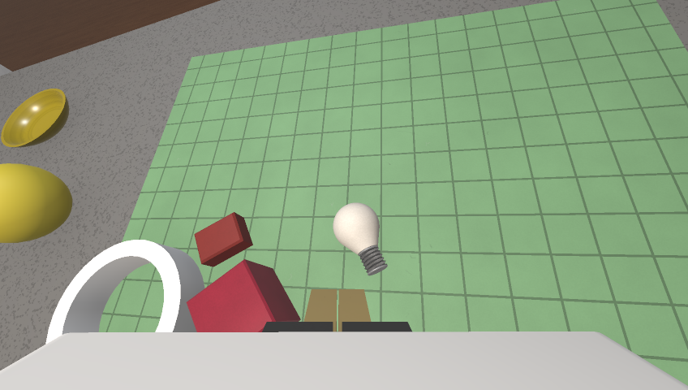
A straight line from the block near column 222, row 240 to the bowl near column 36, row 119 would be 0.334 m long.
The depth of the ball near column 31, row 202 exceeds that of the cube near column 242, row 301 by 0.067 m.
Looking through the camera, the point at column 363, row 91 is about 0.241 m away.
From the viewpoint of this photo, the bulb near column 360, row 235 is 0.162 m away.
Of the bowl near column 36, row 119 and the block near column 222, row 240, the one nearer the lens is the block.
